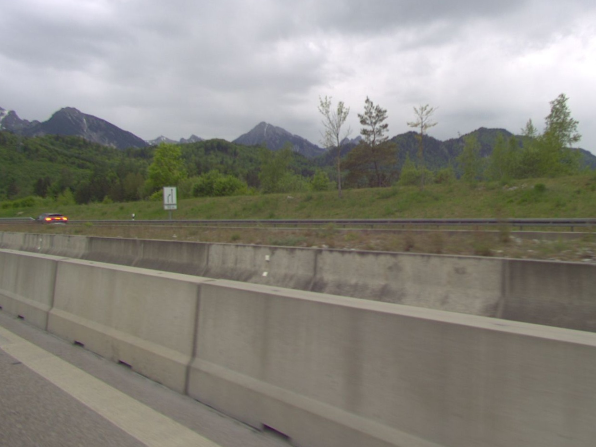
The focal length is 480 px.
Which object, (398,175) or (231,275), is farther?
(398,175)

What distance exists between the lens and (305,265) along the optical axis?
8.71 metres

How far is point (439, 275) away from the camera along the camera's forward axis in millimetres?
6599

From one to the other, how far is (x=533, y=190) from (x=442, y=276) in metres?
23.0

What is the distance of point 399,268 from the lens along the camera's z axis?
717cm

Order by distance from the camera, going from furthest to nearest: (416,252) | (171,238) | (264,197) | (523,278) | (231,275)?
1. (264,197)
2. (171,238)
3. (231,275)
4. (416,252)
5. (523,278)

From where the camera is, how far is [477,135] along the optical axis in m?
37.0

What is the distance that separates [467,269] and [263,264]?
443cm

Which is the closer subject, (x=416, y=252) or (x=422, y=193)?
(x=416, y=252)

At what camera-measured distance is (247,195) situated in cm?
4881

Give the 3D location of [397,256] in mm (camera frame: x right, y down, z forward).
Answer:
(1514, 486, 7203)

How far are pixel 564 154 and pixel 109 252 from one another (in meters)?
29.0

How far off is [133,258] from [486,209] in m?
19.5

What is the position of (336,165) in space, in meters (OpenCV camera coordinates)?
(3.65, -5.21, 44.28)

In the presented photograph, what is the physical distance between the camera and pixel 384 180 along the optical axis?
45554 mm

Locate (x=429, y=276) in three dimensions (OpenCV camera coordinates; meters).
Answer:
(1.90, 0.74, 6.76)

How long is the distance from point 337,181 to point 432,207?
9895mm

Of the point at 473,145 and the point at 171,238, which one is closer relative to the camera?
the point at 171,238

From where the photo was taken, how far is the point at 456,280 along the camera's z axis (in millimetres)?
6456

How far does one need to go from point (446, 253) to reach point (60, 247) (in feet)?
51.0

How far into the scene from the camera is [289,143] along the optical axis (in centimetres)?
5166

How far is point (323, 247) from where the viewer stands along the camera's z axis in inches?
344

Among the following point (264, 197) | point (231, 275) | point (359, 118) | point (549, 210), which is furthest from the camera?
point (264, 197)
